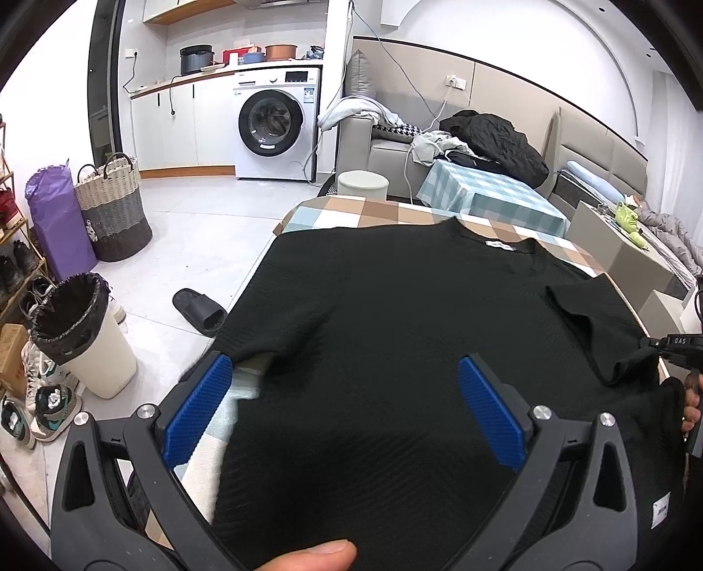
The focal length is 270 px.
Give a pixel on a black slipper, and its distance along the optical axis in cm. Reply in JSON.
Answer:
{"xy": [199, 309], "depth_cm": 94.5}

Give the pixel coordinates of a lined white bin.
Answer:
(83, 334)

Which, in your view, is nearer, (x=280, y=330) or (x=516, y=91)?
(x=280, y=330)

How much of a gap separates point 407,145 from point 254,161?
53.99 inches

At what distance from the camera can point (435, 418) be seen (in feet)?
0.71

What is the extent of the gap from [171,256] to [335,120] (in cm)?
152.4

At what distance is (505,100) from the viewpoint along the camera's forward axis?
217.3 cm

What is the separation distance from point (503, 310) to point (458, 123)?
2.36m

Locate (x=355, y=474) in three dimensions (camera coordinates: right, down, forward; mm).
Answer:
(11, 150, 171)

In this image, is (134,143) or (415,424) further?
(134,143)

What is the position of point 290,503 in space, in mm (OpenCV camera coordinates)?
(-38, 167, 150)

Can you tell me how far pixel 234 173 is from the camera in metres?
2.46

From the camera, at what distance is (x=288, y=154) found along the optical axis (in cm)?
219.3

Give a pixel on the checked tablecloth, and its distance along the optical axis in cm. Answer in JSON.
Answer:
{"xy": [347, 211], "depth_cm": 56.0}

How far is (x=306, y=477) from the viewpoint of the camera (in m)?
0.17

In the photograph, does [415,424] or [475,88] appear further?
[475,88]

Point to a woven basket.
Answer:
(111, 206)

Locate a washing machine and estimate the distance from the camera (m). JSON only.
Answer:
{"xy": [275, 131], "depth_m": 2.074}

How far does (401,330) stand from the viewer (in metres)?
0.31

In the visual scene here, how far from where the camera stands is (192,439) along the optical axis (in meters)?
0.07

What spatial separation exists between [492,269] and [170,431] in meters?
0.49

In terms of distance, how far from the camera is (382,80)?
7.473ft
